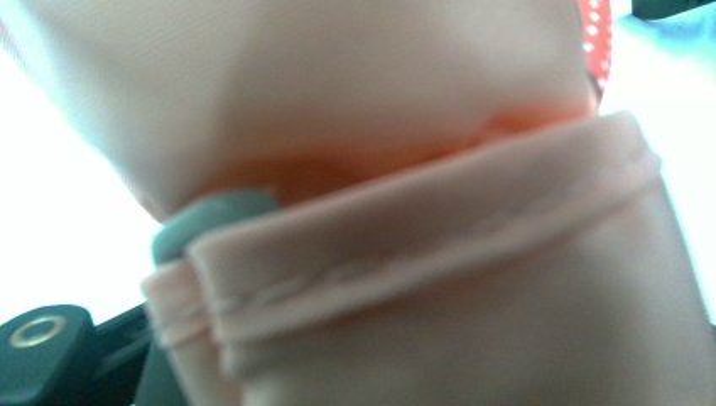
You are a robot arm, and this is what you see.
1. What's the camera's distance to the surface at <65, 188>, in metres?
0.133m or so.
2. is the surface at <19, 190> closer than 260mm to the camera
yes
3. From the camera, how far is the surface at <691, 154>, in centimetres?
It's 16.5cm away.
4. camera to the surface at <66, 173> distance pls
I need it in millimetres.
The camera is 135mm from the surface at <66, 173>.
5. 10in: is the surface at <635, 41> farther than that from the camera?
no
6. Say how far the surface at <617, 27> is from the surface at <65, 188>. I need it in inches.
About 10.0in apart.
